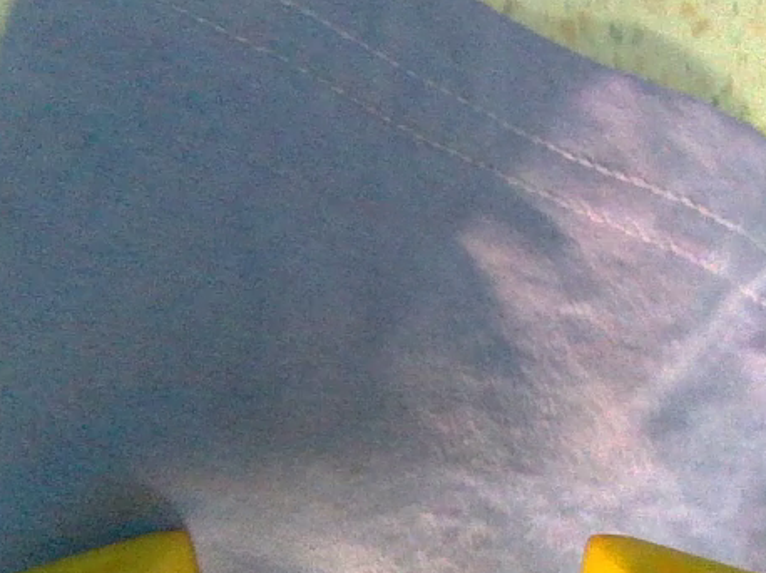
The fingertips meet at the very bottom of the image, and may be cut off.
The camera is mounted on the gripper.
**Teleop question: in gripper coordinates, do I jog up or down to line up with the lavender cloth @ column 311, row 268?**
Go up.

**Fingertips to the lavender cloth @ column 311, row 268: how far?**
That's about 0.044 metres.

